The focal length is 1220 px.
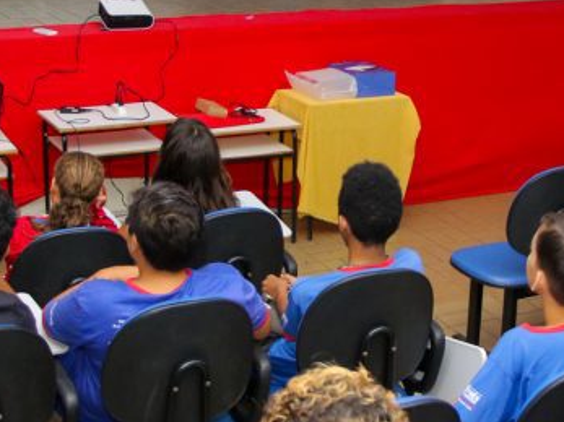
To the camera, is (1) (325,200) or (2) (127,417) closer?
(2) (127,417)

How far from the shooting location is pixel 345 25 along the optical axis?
6.63 meters

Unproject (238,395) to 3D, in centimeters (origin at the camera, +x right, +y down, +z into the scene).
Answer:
(-12, 49, 331)

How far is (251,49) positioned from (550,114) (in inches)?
78.7

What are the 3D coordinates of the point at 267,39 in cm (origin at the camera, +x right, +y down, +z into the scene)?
(-8, -91, 648)

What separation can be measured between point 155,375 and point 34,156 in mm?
3239

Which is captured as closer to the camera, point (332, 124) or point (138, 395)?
point (138, 395)

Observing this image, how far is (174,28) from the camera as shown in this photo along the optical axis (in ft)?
20.7

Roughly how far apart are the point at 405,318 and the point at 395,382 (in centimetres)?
20

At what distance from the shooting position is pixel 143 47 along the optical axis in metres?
6.20

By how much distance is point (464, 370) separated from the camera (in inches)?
138

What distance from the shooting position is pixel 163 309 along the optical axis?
9.90 ft

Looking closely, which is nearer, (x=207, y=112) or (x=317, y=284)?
(x=317, y=284)

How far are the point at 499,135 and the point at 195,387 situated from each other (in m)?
4.34

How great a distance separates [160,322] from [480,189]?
4.45 metres

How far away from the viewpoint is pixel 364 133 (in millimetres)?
6320

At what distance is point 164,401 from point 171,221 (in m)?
0.46

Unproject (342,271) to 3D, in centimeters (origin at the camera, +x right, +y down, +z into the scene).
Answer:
(17, 17, 343)

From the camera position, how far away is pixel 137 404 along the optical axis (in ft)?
10.4

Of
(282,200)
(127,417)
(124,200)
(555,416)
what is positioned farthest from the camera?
(282,200)

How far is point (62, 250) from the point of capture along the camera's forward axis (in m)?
3.84

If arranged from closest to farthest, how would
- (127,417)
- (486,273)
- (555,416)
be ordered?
(555,416) → (127,417) → (486,273)

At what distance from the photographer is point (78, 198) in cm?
411
